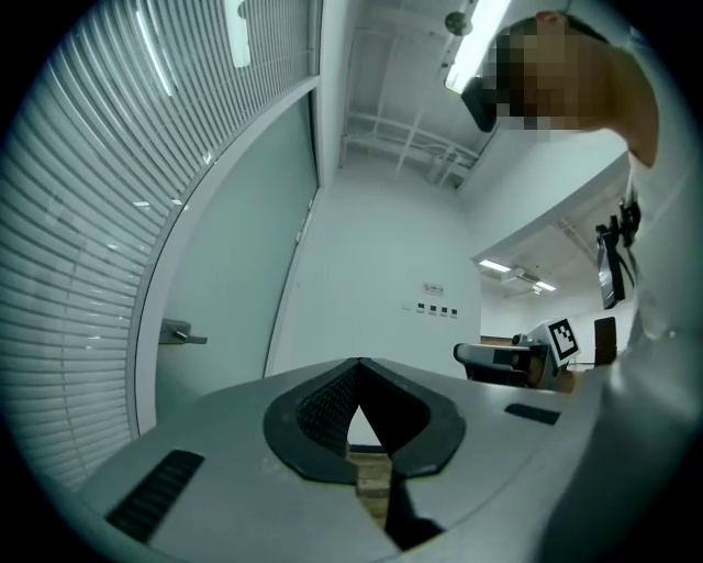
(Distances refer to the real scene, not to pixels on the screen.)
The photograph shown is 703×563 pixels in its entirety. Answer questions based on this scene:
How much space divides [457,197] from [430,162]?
2.153 feet

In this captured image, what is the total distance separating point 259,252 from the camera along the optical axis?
797 mm

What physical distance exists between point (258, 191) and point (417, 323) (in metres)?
1.524

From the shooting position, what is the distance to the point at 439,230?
1.800m

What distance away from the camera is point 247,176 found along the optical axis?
54.9 centimetres

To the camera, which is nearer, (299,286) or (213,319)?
(213,319)

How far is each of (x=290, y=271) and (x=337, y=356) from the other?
782 millimetres

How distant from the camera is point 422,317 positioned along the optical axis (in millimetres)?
1456

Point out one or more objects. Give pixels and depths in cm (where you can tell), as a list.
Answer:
- door (231, 275): 60.6 cm
- handle (181, 334)

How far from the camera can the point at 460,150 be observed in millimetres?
1614

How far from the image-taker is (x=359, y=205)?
176.2 cm

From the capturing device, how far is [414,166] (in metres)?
2.154

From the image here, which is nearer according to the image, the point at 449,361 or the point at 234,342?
the point at 234,342

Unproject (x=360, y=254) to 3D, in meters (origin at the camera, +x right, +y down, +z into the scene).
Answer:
(0.071, -0.233, 1.570)

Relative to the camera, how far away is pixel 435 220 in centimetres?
183.8

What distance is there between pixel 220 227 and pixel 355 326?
1.165 m

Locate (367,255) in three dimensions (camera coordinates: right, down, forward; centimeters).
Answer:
(13.4, -22.4, 157.6)

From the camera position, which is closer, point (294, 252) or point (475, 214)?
point (294, 252)
